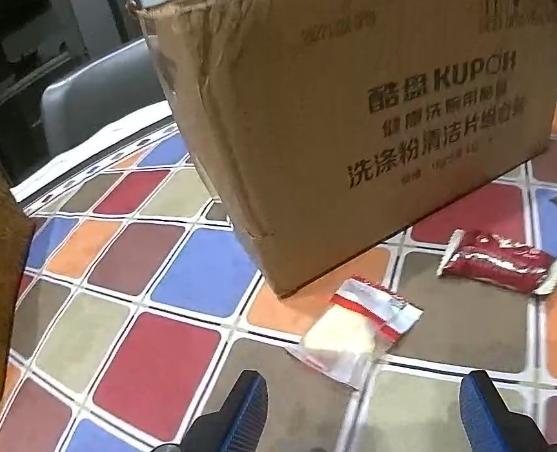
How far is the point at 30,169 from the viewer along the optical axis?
2.882 meters

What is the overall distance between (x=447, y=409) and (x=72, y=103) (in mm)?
662

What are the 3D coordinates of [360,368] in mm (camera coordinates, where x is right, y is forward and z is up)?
(35, 162, -62)

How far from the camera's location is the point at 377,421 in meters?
0.145

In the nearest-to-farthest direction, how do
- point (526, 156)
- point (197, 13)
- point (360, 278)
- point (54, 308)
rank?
point (197, 13)
point (360, 278)
point (526, 156)
point (54, 308)

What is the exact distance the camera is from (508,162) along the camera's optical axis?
0.232 metres

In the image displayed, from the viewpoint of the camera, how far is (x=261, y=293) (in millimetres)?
219

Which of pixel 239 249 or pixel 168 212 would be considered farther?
pixel 168 212

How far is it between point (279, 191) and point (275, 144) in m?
0.022

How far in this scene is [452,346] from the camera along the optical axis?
0.159 m

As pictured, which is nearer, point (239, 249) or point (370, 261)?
point (370, 261)

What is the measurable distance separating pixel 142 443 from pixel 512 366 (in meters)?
0.179

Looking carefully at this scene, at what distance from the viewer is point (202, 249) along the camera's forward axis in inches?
10.43

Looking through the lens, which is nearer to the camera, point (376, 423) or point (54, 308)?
point (376, 423)

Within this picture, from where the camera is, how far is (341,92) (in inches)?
6.15

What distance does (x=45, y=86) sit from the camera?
2652 mm

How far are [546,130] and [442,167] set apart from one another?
4.23 inches

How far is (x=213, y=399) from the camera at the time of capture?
17.5 centimetres

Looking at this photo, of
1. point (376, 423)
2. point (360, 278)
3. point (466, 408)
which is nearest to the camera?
point (466, 408)

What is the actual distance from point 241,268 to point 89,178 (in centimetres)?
30.3

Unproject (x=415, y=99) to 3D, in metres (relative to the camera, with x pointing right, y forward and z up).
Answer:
(0.061, 0.172, 0.061)

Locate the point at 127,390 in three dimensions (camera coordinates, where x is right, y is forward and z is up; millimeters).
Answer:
(-87, 194, -85)

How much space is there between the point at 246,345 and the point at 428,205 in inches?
5.09
